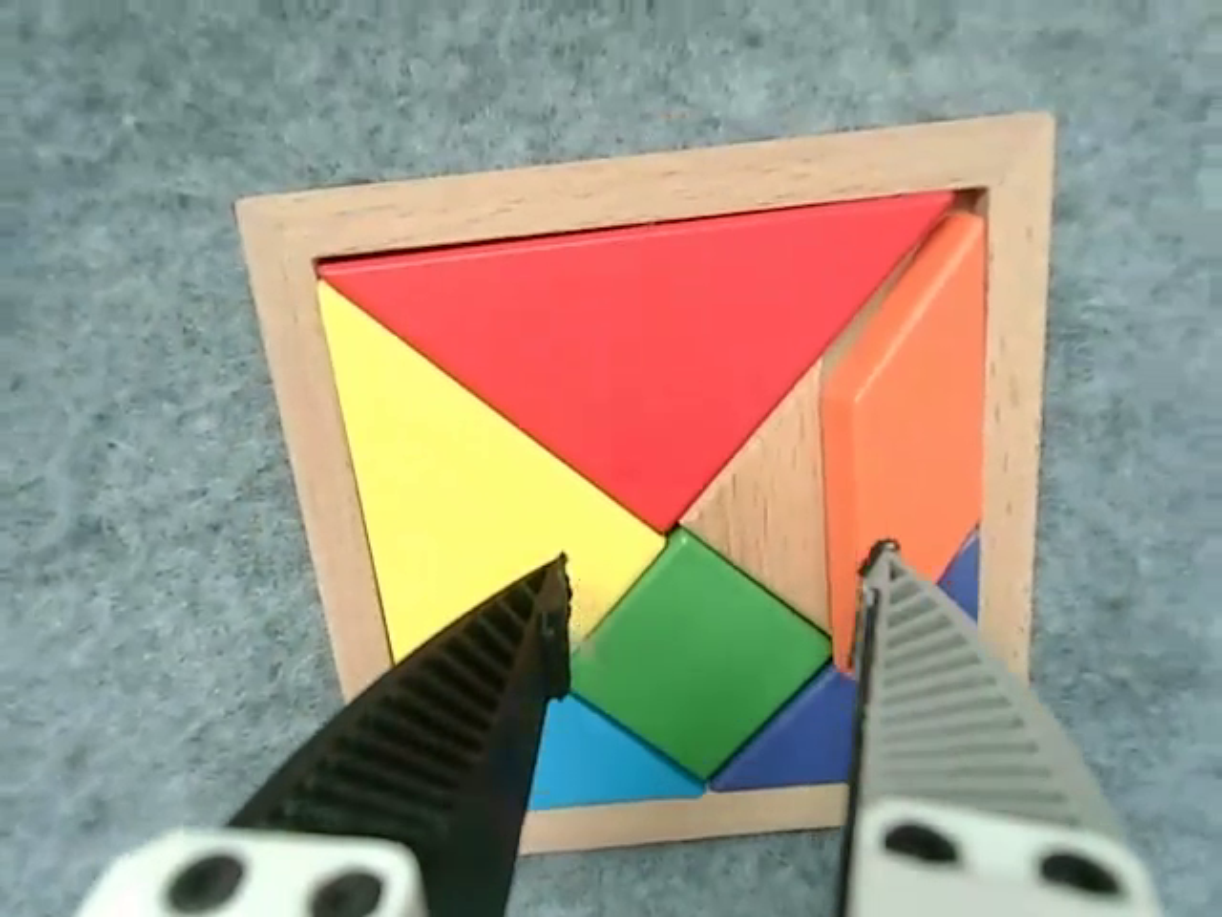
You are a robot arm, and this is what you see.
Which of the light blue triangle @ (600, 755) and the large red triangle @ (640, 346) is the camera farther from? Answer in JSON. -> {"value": "light blue triangle"}
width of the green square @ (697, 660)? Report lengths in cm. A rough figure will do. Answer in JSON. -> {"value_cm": 3}
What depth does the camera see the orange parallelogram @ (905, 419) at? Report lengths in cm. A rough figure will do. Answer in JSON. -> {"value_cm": 14}
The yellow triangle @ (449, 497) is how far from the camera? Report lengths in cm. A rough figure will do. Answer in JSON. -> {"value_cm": 14}
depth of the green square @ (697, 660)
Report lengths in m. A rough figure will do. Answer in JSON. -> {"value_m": 0.15}
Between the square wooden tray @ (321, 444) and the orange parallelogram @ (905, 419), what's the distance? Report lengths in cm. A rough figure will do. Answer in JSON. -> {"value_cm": 9}
